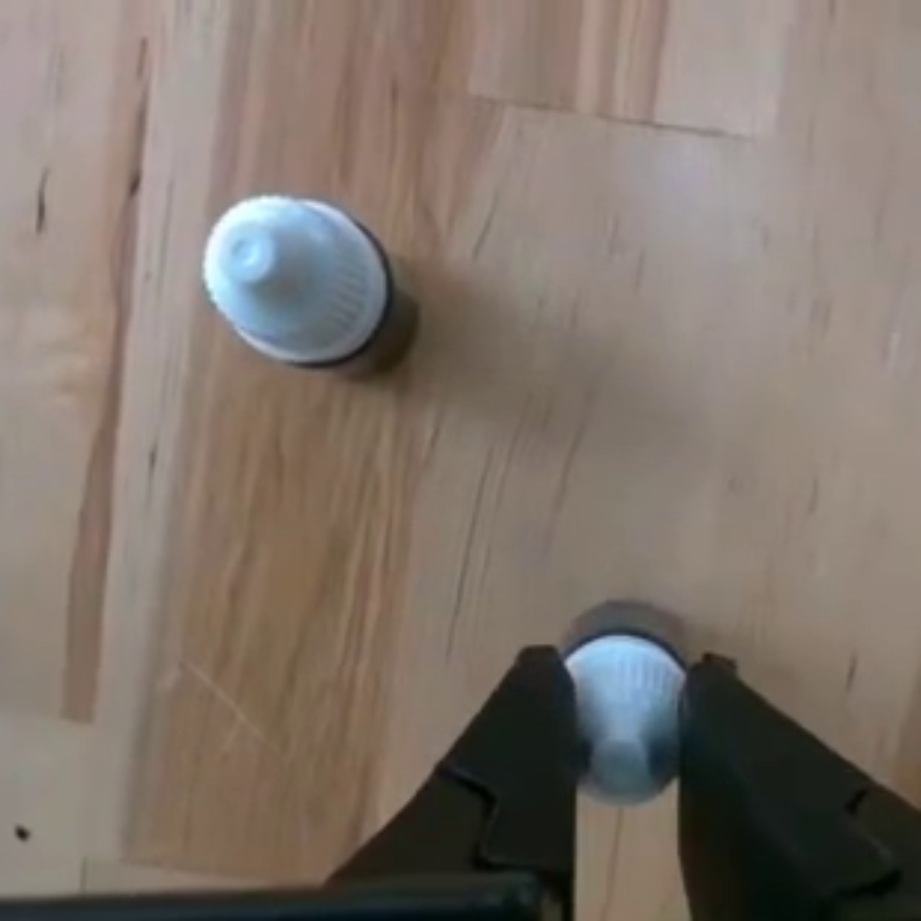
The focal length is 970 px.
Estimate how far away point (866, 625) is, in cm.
14.3
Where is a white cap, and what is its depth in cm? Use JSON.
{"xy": [292, 256], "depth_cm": 9.3}
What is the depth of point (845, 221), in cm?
13.6
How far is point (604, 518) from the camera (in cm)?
14.1
